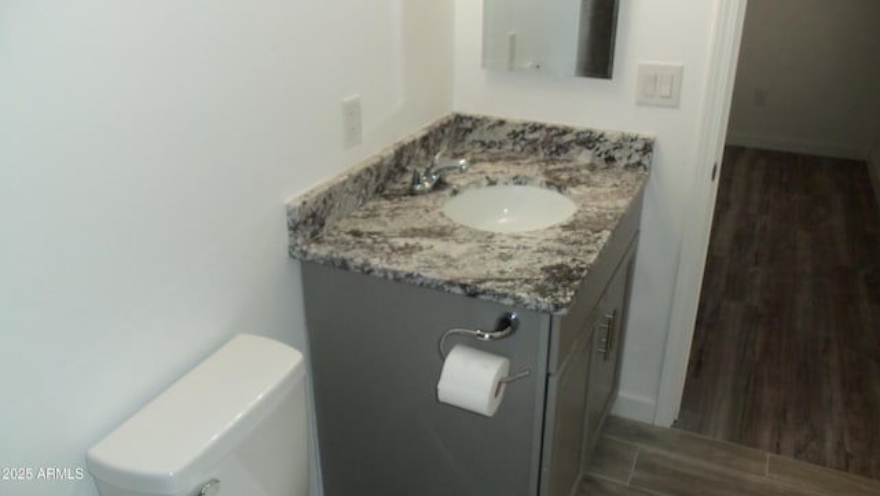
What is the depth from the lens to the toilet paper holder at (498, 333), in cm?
133.9
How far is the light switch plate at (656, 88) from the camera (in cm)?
190.4
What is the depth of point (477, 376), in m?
1.325
